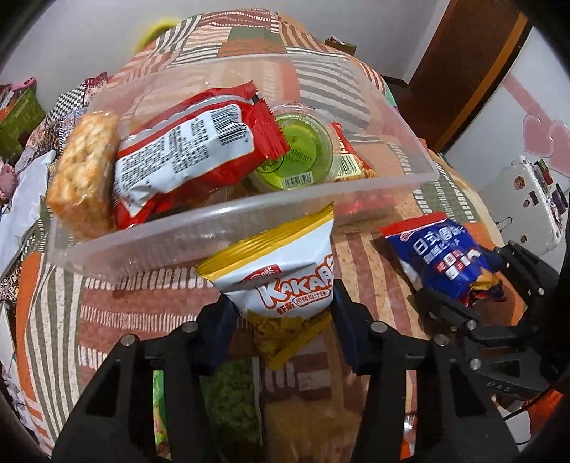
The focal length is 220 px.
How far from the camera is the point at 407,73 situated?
1547mm

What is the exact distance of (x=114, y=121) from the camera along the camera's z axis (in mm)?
93

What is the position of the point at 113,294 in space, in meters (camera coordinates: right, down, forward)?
(-0.139, 0.052, 0.130)

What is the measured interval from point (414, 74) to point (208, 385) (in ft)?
8.24

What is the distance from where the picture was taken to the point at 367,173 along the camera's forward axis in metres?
0.16

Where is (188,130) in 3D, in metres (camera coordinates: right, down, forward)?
(-0.053, -0.054, 0.101)

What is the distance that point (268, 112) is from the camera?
0.371 feet

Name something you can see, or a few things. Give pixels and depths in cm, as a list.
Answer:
- white-and-yellow snack bag [281, 281]: 9.5 cm

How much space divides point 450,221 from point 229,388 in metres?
0.20

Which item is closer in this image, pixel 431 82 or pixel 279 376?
pixel 279 376

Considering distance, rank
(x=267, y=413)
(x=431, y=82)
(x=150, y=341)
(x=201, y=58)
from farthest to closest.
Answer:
(x=431, y=82) > (x=201, y=58) > (x=267, y=413) > (x=150, y=341)

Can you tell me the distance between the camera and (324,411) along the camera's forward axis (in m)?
0.10

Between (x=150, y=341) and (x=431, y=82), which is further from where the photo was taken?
(x=431, y=82)

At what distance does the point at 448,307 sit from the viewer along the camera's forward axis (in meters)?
0.11

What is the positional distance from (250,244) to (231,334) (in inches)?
1.67

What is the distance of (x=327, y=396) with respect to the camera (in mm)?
107

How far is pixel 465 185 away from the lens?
252 mm

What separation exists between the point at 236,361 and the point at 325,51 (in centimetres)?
50.1
